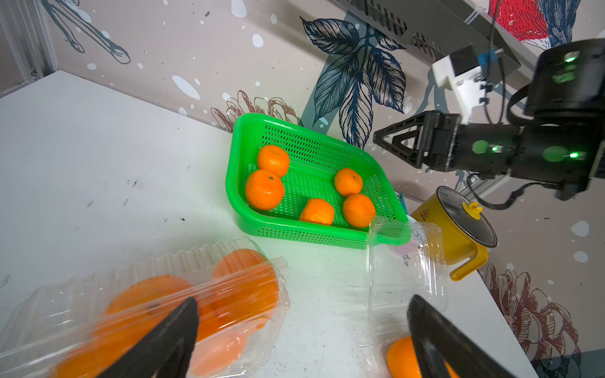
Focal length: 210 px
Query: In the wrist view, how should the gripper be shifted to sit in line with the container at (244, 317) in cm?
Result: left by 4.8, down by 8.8
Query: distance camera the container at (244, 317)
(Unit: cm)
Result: 18.1
